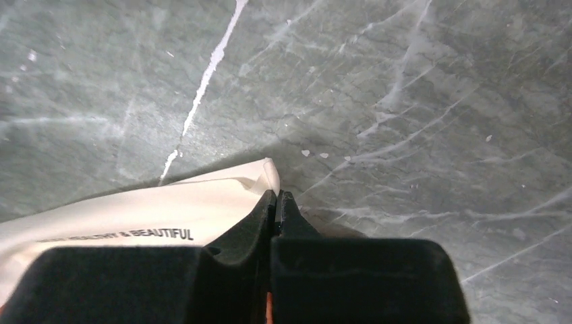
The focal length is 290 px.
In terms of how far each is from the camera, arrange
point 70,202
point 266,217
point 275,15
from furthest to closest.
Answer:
point 70,202 → point 275,15 → point 266,217

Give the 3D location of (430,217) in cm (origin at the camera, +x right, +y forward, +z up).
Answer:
(8.2, 17.3, -3.4)

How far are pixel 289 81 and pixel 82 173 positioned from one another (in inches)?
6.05

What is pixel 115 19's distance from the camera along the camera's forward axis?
0.161 m

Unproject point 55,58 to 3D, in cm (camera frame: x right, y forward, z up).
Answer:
(-14.1, 17.3, 6.1)

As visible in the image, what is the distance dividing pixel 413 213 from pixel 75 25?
0.733 feet

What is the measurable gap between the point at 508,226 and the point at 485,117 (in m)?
0.067

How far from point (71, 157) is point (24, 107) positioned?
0.135 feet

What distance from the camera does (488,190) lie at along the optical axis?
16.3cm

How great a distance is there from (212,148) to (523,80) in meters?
0.169

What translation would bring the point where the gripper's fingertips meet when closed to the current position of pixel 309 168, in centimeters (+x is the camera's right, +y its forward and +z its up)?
(1.7, 2.4, 1.4)

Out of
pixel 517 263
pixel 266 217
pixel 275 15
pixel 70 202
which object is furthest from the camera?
pixel 70 202

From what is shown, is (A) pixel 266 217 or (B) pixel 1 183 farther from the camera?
(B) pixel 1 183

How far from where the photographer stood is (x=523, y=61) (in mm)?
141

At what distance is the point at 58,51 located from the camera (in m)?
0.171

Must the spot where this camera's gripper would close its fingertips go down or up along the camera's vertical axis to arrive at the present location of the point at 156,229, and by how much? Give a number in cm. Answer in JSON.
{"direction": "down", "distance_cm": 2.8}

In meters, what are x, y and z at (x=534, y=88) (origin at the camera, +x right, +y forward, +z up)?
(0.121, 0.144, 0.036)

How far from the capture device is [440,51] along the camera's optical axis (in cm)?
14.4

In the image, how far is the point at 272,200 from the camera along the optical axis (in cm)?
13.1

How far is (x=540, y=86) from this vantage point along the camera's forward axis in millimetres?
143

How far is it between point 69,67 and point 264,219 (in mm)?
161

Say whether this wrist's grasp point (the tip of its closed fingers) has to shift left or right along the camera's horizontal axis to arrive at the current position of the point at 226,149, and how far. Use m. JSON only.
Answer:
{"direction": "left", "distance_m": 0.033}

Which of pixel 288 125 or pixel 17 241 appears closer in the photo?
pixel 288 125

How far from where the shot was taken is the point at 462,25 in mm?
139

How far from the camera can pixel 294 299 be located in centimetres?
3.1

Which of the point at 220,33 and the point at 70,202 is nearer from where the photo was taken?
the point at 220,33

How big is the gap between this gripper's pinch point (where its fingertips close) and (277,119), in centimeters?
4.5
